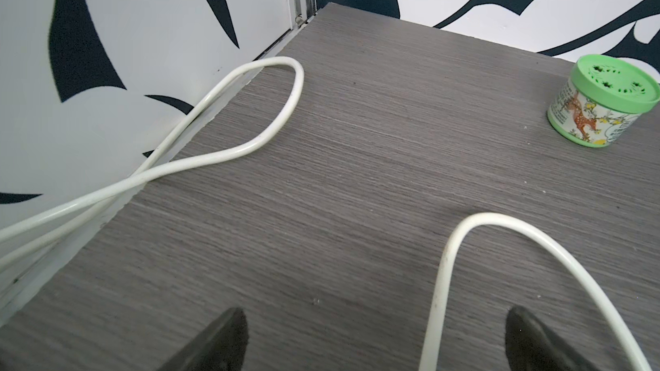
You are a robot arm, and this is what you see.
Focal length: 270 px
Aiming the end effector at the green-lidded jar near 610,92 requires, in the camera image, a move up.
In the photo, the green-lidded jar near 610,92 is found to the right of the gripper.
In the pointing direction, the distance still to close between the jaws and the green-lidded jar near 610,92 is 16.1 cm.
